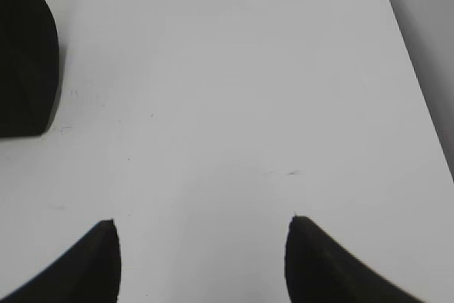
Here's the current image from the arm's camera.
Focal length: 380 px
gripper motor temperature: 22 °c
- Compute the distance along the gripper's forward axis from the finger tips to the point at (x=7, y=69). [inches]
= 9.4
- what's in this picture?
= a mostly bare, pale grey surface with a few small marks, a dark object at the upper left edge, and two dark gripper fingers at the bottom.
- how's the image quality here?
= a bit soft and low-res
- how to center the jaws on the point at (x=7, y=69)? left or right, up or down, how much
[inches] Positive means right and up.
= -6.5, 0.7
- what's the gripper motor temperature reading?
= 22 °c
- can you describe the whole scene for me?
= the camera looks at a plain whitish-grey surface with a few faint scuffs and specks on it. two dark gripper fingers poke in from the bottom, and part of a black object shows at the upper left. a darker grey strip runs along the right edge past the surface.
